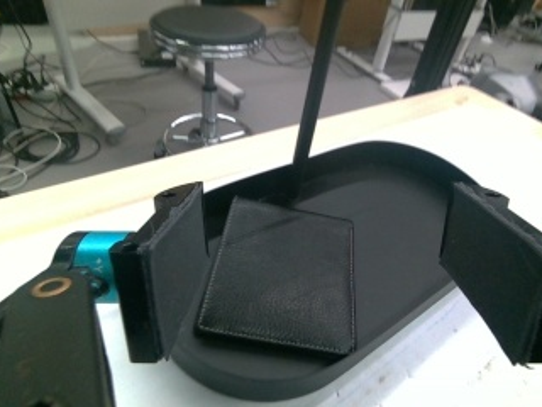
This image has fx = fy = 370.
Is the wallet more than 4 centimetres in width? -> yep
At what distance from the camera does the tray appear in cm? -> 34.0 centimetres
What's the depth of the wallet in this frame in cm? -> 24.4 centimetres
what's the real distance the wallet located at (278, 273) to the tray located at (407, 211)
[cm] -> 15.5 centimetres
